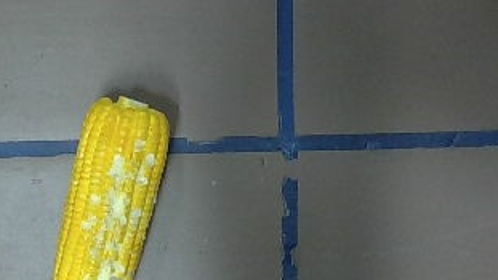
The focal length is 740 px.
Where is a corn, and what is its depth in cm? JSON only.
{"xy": [124, 143], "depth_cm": 41.4}
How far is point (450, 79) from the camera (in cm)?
45.8
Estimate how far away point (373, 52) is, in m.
0.456
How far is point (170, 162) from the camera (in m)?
0.464
